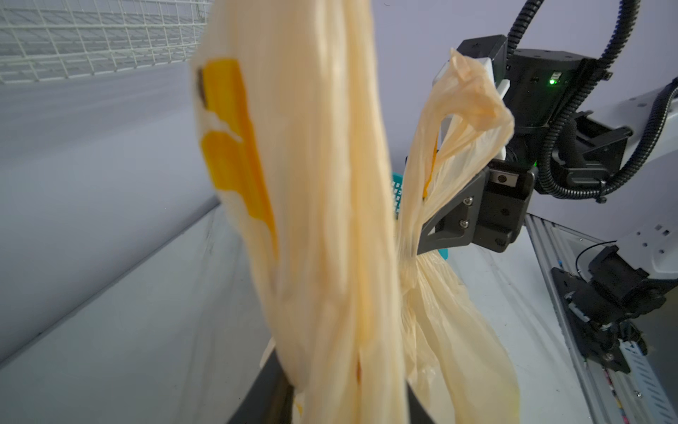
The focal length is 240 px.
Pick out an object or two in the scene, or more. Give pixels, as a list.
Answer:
- plastic bag [330, 220]

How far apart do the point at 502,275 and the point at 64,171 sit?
748mm

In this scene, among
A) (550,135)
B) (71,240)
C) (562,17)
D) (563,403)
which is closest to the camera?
(550,135)

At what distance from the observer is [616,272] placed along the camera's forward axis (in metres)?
0.40

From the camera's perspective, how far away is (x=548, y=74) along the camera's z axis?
19.7 cm

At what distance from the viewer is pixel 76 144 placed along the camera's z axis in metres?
0.29

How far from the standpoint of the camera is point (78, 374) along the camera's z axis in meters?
0.28

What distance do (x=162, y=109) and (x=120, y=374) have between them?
0.34 metres

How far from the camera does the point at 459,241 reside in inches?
8.01

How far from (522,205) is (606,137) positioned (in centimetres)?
13.4

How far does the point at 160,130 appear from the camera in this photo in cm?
37.2

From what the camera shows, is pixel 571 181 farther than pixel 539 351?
No

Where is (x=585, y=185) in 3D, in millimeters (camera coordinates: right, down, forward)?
(240, -21, 227)

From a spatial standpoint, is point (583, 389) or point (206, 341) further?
point (583, 389)

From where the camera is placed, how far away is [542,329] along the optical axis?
435mm

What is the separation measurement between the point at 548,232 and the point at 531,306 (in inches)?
12.54

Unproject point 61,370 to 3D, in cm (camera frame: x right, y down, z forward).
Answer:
(-31.9, 17.9, 28.0)

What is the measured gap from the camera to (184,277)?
0.39 meters
